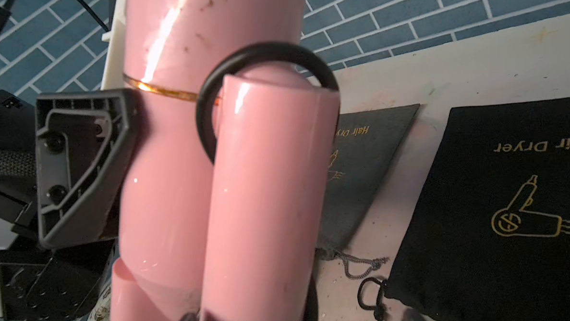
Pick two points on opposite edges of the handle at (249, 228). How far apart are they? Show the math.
True size ≈ 3.1 cm
Edge pixels: (208, 222), (317, 240)
Size in the image = √((317 − 208)² + (240 − 222)²) = 110 px
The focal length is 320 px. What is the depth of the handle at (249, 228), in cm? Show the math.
Distance = focal length × true size ÷ size in the image = 320 × 3.1 ÷ 110 = 9.0 cm
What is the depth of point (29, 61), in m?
0.63
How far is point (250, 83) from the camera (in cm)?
8.1
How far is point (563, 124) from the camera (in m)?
0.32
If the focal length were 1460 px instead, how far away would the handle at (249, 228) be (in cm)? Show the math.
Distance = focal length × true size ÷ size in the image = 1460 × 3.1 ÷ 110 = 41.1 cm
